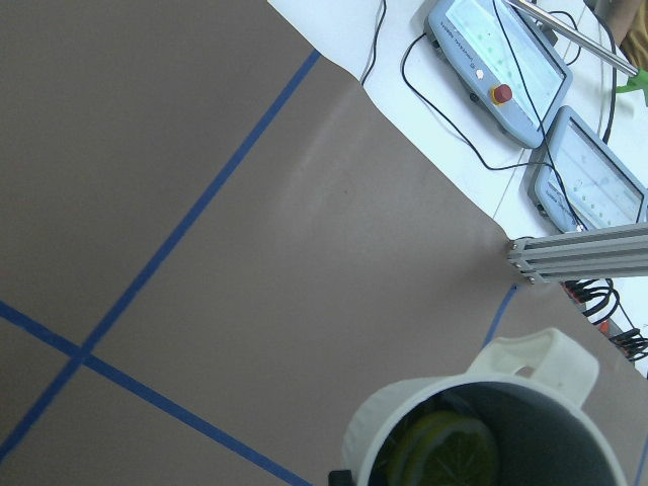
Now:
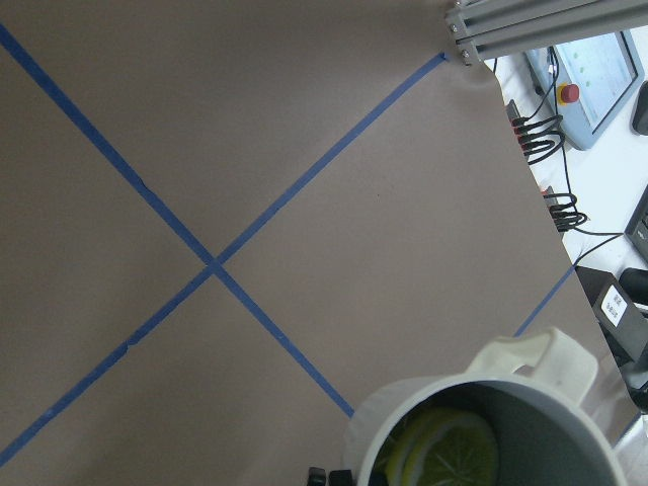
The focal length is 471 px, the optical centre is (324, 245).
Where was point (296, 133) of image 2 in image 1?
hidden
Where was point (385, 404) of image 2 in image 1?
moved
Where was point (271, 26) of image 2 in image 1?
[388, 325]
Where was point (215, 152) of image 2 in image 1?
hidden
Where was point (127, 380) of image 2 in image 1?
out of view
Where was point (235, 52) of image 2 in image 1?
[368, 357]
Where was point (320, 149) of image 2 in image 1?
hidden
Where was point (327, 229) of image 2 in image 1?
hidden
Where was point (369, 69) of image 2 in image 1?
[462, 322]
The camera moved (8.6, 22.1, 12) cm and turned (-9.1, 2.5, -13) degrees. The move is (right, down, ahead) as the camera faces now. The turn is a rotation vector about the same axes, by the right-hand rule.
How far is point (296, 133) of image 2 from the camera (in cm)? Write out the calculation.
In image 1: hidden, so can't triangulate
Depth by eye ≈ 46.8 cm
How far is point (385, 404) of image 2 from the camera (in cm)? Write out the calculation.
In image 1: it moved, so can't triangulate
Depth by eye ≈ 22.4 cm
